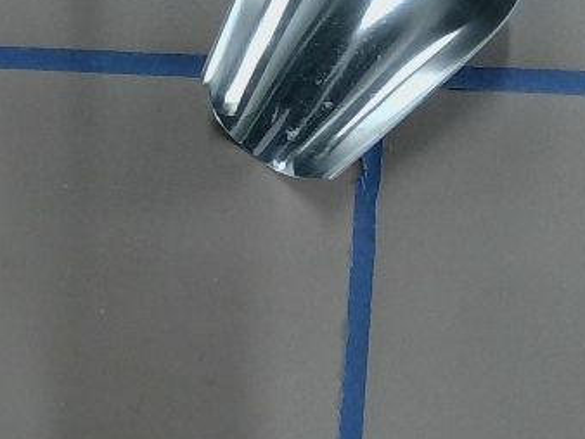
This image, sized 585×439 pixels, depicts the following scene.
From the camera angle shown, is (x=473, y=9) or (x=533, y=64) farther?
(x=533, y=64)

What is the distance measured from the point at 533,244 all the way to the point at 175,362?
0.526 feet

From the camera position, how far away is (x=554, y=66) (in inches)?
13.38

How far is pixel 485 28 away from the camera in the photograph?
306 millimetres

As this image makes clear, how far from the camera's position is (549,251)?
0.34m

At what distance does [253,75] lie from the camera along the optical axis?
0.33 meters

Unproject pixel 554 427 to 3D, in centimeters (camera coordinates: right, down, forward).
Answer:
(10.8, 8.7, 34.5)

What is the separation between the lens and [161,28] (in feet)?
1.14

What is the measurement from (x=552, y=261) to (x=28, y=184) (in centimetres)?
22.8

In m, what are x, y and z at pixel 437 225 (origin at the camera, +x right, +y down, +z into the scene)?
(0.060, 0.002, 0.344)

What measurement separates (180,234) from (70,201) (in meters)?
0.05

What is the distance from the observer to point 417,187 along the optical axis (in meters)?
0.34

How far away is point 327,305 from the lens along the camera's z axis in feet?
1.14

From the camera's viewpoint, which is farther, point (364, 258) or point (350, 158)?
point (364, 258)

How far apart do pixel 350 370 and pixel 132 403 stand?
3.83 inches

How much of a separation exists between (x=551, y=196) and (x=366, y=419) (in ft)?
0.40

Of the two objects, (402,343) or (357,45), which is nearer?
(357,45)

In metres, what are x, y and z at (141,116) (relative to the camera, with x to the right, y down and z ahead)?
(-0.067, -0.045, 0.348)

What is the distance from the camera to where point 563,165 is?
341 millimetres

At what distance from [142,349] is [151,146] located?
0.297 ft

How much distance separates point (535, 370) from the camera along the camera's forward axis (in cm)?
34.4
